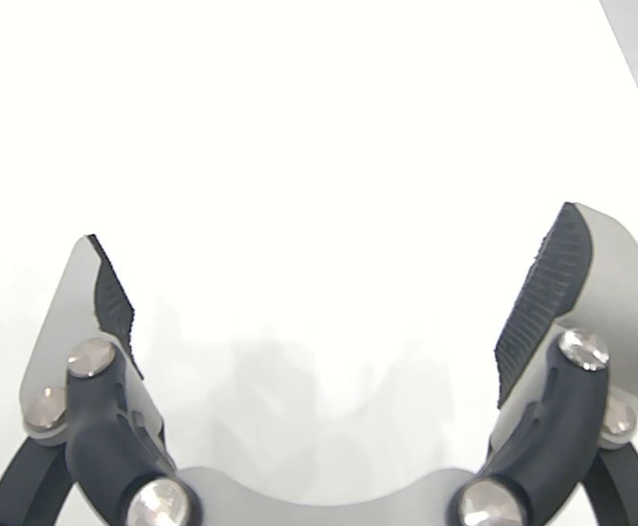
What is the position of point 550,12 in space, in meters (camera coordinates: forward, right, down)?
(0.315, 0.183, -0.193)

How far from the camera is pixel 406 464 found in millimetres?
182

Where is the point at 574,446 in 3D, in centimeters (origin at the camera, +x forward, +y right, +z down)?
(6.4, 3.6, 2.6)

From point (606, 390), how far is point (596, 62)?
12.62 inches

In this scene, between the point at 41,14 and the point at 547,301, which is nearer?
the point at 547,301

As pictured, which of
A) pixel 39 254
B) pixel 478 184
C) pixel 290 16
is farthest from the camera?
pixel 290 16

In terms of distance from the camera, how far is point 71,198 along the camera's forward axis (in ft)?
0.696

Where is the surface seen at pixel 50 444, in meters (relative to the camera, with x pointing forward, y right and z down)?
(0.088, -0.048, 0.033)

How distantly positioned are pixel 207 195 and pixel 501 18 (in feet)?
0.845

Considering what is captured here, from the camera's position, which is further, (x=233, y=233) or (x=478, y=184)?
(x=478, y=184)

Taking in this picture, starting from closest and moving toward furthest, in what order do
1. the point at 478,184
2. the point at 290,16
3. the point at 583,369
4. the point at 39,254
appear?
the point at 583,369 → the point at 39,254 → the point at 478,184 → the point at 290,16

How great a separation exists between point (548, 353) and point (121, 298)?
0.295 feet

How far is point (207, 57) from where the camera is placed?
0.257 metres

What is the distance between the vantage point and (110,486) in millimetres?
69

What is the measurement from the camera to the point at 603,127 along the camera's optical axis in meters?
0.267

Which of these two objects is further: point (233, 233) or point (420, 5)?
point (420, 5)

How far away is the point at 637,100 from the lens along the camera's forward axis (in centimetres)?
28.3

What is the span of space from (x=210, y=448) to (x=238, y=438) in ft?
0.034

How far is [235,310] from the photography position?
199 mm

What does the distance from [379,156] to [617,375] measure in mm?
181

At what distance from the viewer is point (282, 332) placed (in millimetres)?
198

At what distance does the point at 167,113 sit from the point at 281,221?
9.0cm

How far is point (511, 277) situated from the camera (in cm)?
21.8
